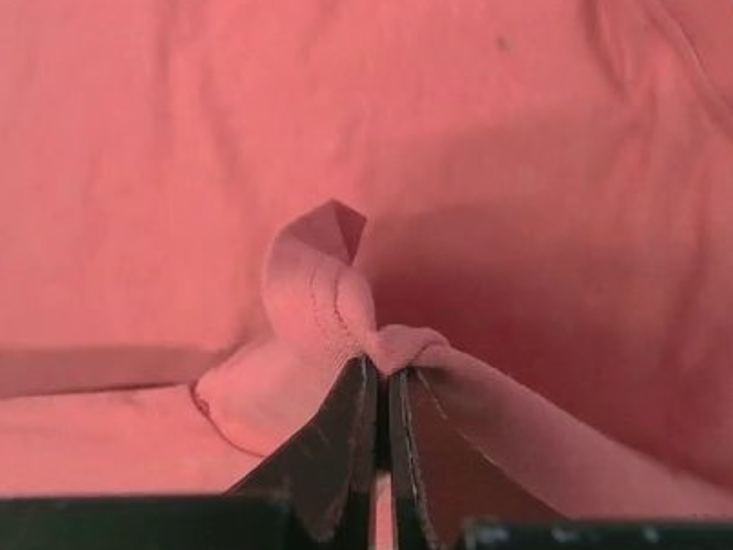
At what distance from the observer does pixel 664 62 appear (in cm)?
23.7

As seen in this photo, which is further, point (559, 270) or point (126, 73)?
point (126, 73)

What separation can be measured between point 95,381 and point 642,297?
0.844 feet

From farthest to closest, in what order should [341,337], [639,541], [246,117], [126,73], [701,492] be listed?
[126,73], [246,117], [701,492], [341,337], [639,541]

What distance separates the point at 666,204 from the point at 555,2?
81 millimetres

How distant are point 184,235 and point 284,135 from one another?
67mm

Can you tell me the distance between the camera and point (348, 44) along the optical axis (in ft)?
0.939

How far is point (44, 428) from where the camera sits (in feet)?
1.165

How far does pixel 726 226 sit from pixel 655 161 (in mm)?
32

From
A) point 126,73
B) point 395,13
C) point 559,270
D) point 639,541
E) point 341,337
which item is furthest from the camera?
point 126,73

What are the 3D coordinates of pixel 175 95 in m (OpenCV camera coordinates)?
(-0.085, -0.080, 0.323)

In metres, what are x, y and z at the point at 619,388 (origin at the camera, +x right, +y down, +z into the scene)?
(0.087, 0.039, 0.243)

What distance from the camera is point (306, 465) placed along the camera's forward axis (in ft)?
0.296

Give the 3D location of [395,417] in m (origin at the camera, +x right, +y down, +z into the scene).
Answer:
(0.005, 0.023, 0.113)

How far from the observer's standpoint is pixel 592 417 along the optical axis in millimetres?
246

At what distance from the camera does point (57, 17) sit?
35.1cm

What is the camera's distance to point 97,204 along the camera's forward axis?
346mm

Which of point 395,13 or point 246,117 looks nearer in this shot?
point 395,13

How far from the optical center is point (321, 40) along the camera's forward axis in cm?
29.1

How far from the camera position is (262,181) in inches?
12.06

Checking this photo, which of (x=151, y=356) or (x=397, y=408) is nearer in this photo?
(x=397, y=408)

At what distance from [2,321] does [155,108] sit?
147 millimetres

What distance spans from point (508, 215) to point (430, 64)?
0.214ft
